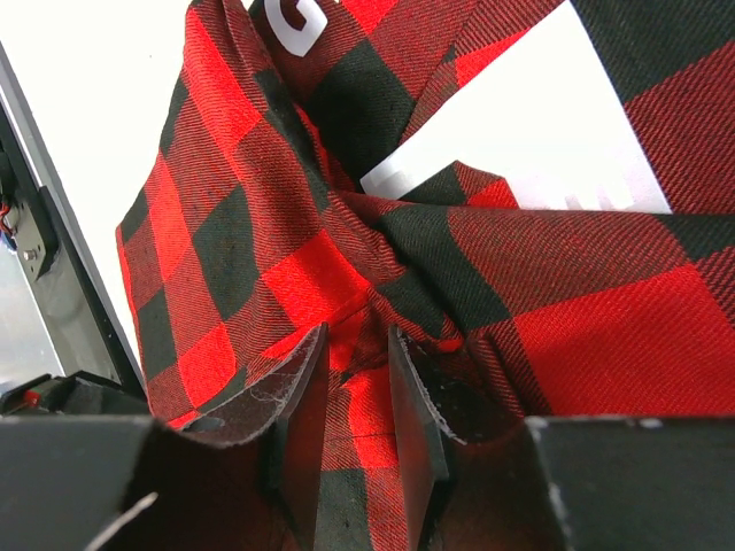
**Is the cloth at (567,312) less than 0.043 metres from the gripper's fingertips? (Y/N)**
N.

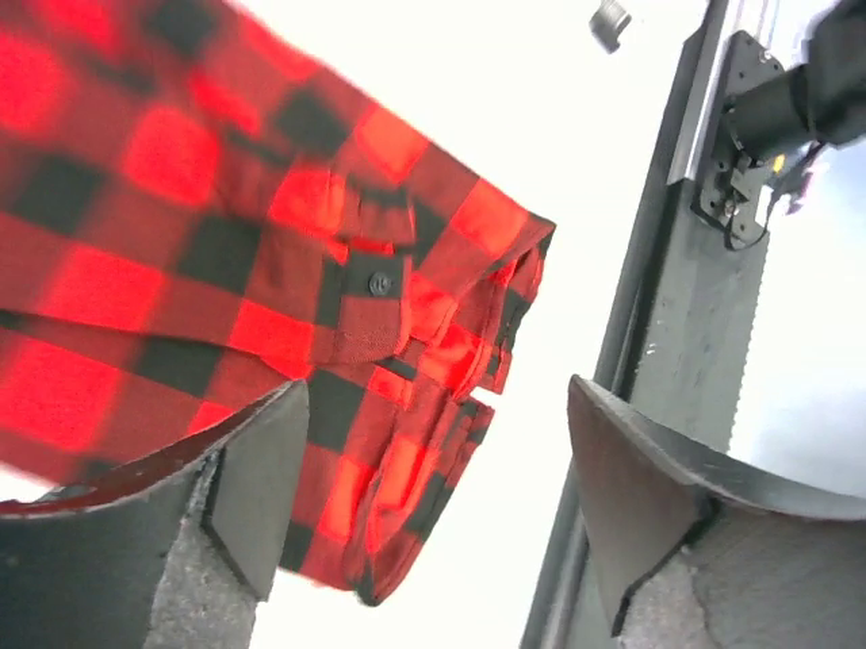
**Is the dark button at (380,283) less than 0.07 metres from the gripper's fingertips? (Y/N)**
N.

